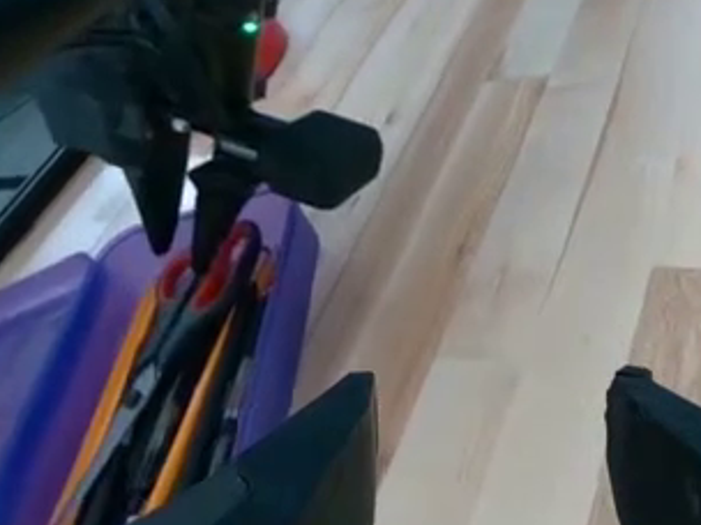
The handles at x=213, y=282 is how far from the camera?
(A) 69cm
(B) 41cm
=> B
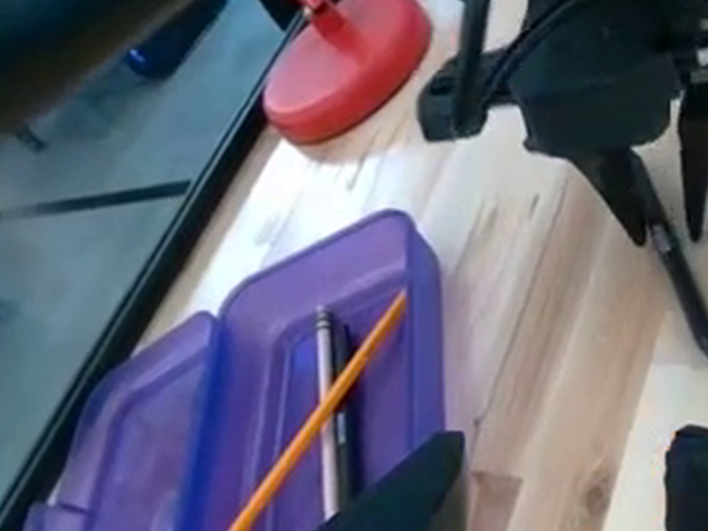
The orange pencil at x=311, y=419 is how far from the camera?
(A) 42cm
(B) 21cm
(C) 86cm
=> A
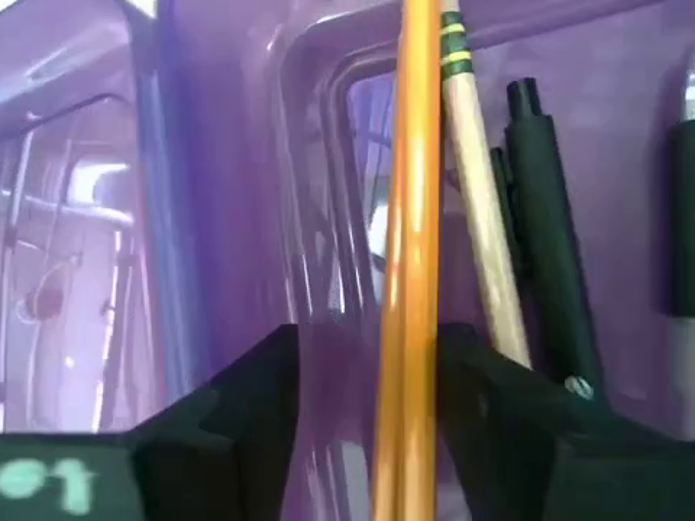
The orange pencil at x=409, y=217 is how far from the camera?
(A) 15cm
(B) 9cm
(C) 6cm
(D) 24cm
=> B
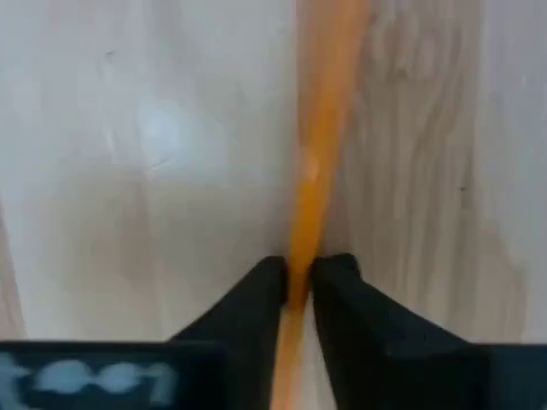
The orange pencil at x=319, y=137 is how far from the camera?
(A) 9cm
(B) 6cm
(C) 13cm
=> A
